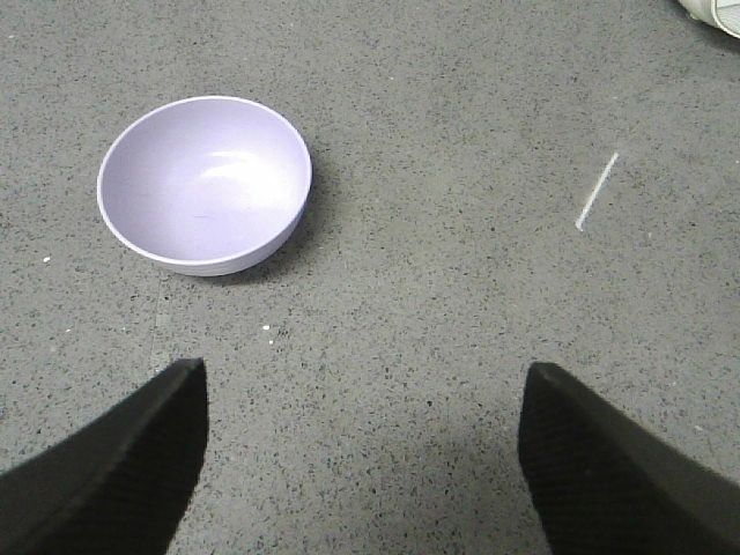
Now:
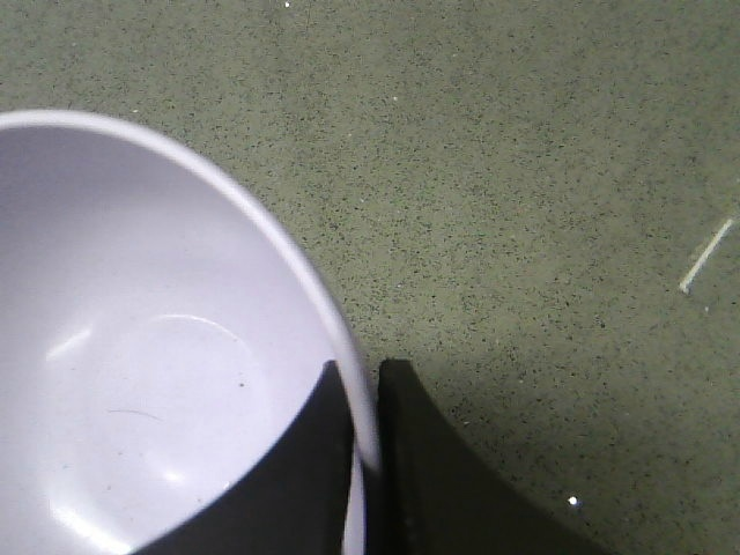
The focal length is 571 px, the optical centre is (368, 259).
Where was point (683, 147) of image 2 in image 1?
[566, 69]
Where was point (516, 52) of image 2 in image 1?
out of view
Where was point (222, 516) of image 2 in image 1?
on the gripper
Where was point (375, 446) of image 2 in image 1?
on the gripper
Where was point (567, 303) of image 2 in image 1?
[460, 211]
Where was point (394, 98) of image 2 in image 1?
[291, 25]
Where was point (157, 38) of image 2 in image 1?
out of view
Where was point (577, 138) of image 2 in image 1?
[469, 62]
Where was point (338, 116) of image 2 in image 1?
[233, 41]
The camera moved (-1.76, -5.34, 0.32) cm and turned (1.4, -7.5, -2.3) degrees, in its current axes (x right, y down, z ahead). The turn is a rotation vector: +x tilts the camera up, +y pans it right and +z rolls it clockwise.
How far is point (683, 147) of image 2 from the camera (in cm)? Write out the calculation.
Same point in image 1: (566, 69)
Lens distortion: small
Without the rotation = (566, 69) rotated by (-1.4, 7.5, 2.3) degrees = (660, 84)
Shift in y = 84 − 147 = -63 px
Pixels from centre = 84 − 259 = -175 px
Depth = (focal length × move down − pixels from centre × move ahead) / shift = (571 × (-5.34) − (-175) × 0.32) / (-63) = (-3049.14 − (-56)) / (-63) = -2993.14 / (-63) = 47.5 cm
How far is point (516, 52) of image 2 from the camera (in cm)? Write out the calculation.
Same point in image 1: out of view, so can't triangulate
Estimated depth ≈ 54.9 cm
